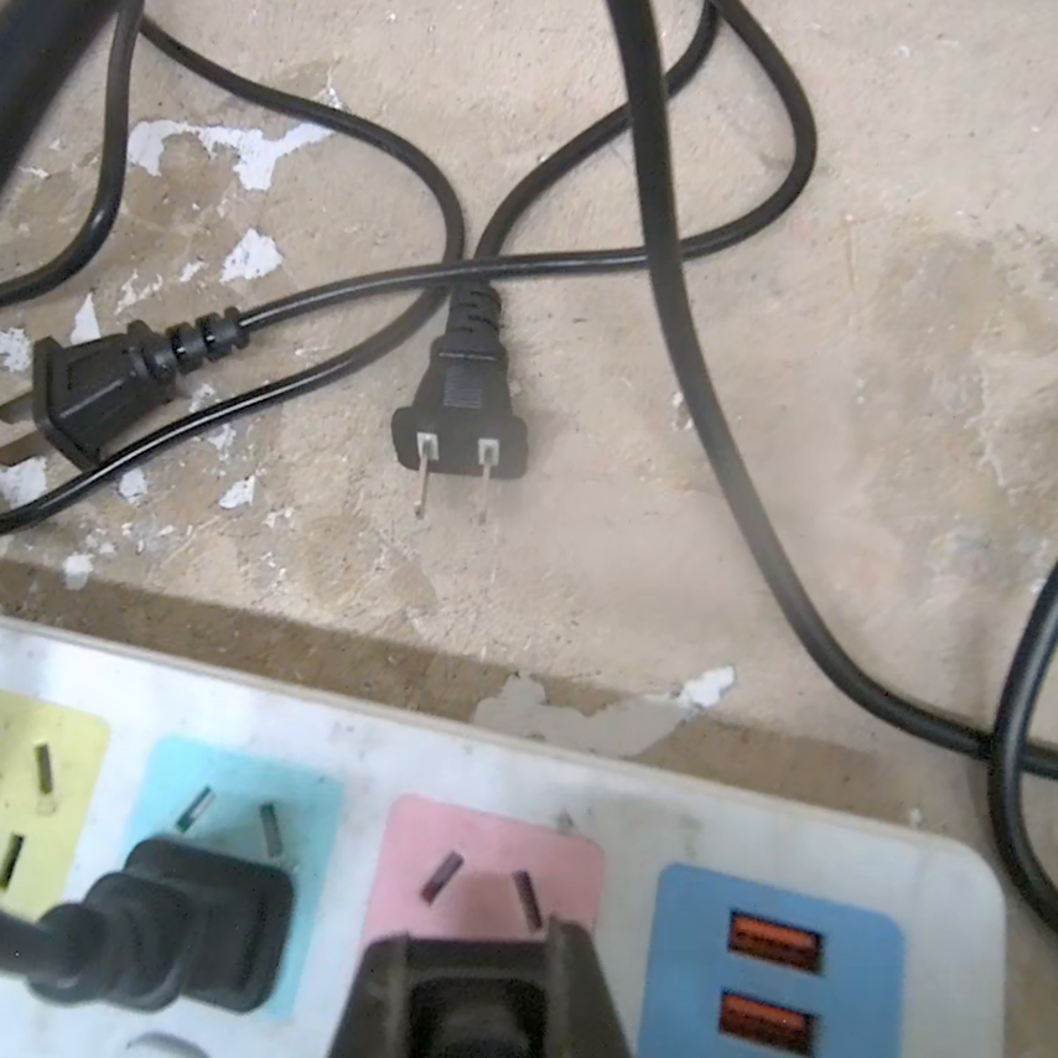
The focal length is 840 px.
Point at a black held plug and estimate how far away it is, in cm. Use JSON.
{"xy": [472, 1032], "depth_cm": 8.2}
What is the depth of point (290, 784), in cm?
13.6
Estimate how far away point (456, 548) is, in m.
0.177
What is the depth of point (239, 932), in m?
0.122
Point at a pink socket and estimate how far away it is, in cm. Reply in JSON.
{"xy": [491, 862], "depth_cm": 12.8}
